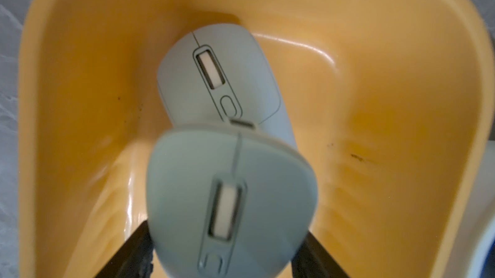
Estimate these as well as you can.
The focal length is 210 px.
Input: Operator question: how far should I jog the arm left/right and up/down to center on the resting blue mouse located at column 218, row 76 (centimeters)? Round it.
Output: 0cm to the left, then 6cm up
Input: What is the depth gap between the gripper fingertips and the resting blue mouse located at column 218, row 76, along the approach direction only (centimeters)? Round it.
Output: 3cm
